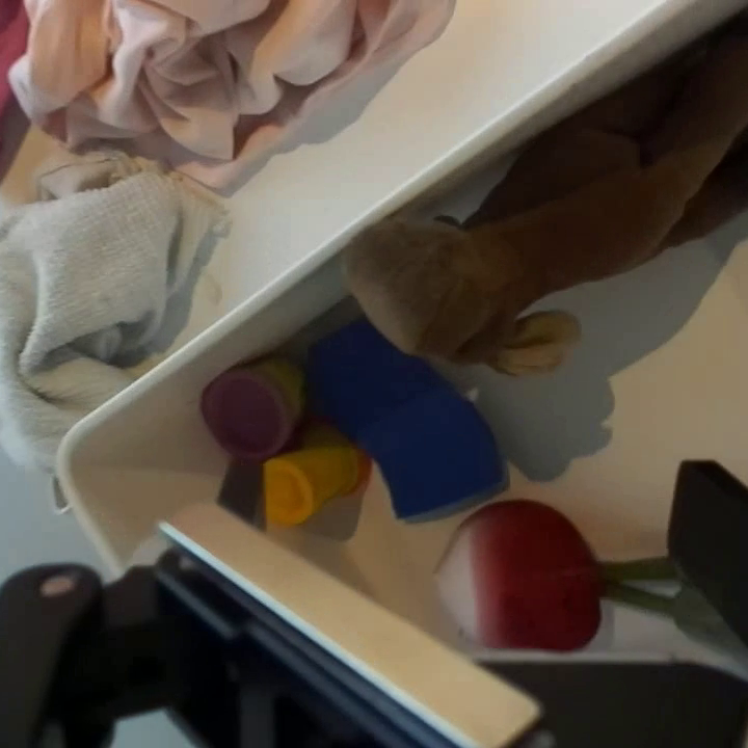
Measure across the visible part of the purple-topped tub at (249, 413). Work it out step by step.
True size ≈ 5.6 cm
Edges: (204, 423), (305, 399)
Apparent size = sqrt((305 - 204)^2 + (423 - 399)^2) = 104 px
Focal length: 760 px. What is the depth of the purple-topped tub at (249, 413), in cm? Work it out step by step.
Depth = focal length * true size / apparent size = 760 * 5.6 / 104 = 40.9 cm
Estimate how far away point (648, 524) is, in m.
0.391
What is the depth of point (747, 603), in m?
0.135
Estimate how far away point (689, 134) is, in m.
0.262
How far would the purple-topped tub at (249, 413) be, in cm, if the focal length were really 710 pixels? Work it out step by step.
Depth = focal length * true size / apparent size = 710 * 5.6 / 104 = 38.2 cm
